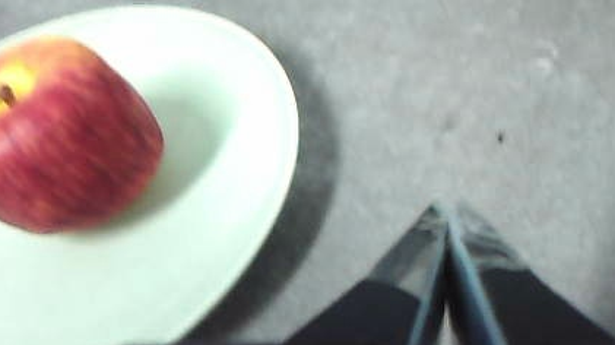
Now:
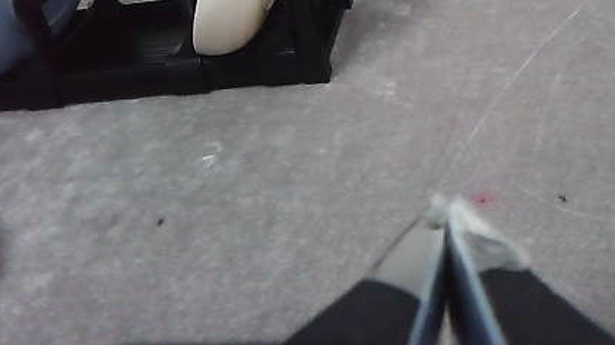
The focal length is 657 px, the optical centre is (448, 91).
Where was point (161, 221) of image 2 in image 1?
[501, 138]
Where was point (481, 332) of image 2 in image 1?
on the gripper
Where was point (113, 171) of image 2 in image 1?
[436, 53]
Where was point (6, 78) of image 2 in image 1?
out of view
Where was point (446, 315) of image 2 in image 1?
on the gripper
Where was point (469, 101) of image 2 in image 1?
out of view
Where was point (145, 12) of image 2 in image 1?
out of view
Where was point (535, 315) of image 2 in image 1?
on the gripper
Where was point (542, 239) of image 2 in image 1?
out of view
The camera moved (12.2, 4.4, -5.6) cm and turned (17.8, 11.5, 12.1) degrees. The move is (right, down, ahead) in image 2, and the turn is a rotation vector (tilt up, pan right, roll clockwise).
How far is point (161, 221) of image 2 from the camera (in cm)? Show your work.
In image 1: (501, 138)
Lens distortion: small
Corrected for the turn = (501, 138) rotated by (-17.8, -11.5, -12.1) degrees = (400, 355)
Shift in x = 400 - 161 = 239 px
Pixels from centre = 400 - 448 = -48 px
Depth = (focal length × move right - pixels from centre × move ahead) / shift = (657 × 12.2 - (-48) × (-5.6)) / 239 = (8015.4 - 268.8) / 239 = 7746.6 / 239 = 32.4 cm
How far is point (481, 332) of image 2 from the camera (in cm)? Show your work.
In image 1: it moves with the camera, so can't triangulate
Estimated depth ≈ 8.9 cm
